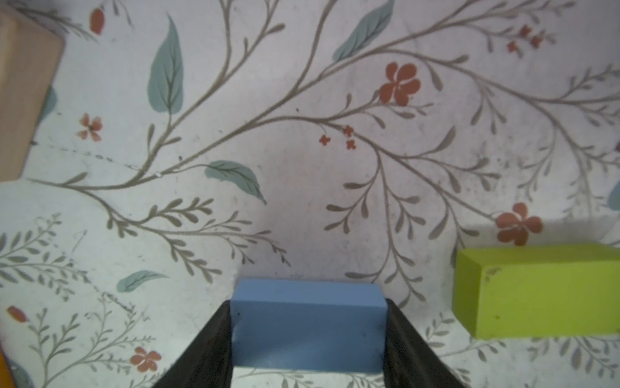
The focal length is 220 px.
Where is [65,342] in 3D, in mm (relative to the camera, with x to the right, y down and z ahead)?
(-117, 69, 104)

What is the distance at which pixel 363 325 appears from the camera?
8.2 centimetres

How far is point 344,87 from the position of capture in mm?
84

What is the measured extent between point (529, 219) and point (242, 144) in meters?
0.124

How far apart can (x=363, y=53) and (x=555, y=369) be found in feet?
0.534

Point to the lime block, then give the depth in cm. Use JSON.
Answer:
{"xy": [537, 295], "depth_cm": 8.2}

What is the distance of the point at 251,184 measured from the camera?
0.298 ft

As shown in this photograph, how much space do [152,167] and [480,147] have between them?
0.135 meters

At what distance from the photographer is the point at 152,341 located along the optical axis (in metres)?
0.103

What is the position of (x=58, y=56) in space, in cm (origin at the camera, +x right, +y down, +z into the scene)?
(-9.6, -4.8, 8.3)

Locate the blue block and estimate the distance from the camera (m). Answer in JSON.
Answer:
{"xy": [308, 329], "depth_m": 0.082}

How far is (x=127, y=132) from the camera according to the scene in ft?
0.290

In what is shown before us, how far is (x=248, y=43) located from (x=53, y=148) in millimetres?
91

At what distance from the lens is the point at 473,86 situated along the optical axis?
84 mm

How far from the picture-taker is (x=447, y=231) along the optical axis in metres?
0.093

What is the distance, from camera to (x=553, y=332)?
0.085 m
